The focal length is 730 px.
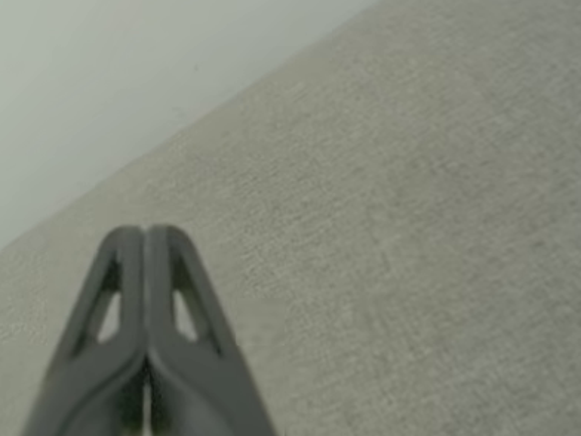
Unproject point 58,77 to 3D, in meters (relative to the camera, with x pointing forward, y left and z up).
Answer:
(0.643, 0.212, 0.130)

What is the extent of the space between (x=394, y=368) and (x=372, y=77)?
19.1 cm

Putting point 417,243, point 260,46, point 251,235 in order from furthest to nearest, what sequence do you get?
point 260,46 → point 251,235 → point 417,243

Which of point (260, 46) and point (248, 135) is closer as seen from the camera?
point (248, 135)

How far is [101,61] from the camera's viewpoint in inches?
25.29

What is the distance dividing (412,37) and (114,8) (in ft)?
1.04

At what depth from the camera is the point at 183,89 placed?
2.198 ft

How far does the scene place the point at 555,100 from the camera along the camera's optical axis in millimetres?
306

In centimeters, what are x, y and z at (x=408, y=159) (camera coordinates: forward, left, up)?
(32.2, -4.8, 2.5)

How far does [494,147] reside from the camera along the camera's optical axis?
0.30 meters

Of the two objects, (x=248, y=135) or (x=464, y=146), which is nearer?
(x=464, y=146)

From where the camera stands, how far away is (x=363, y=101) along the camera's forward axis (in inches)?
14.94

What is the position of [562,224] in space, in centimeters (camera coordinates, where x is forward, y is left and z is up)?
(25.8, -8.7, -0.2)

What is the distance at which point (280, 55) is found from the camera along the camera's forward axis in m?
0.67

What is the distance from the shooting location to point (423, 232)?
0.943 feet

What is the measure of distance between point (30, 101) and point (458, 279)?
19.96 inches

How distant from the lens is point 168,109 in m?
0.68

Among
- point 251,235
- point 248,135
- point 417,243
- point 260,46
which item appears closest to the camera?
point 417,243

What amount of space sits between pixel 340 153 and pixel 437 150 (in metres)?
0.05

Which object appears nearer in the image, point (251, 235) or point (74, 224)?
point (251, 235)

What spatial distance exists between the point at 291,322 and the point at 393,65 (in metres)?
0.17

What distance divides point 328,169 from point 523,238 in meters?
0.11

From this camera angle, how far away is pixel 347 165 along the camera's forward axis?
342mm
